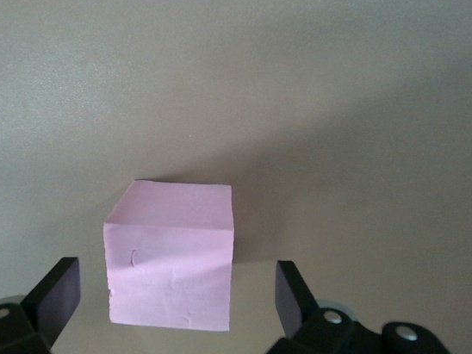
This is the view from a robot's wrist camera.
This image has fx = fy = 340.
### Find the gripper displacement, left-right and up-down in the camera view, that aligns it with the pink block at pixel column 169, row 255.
Left by 4 millimetres, up by 12 millimetres.

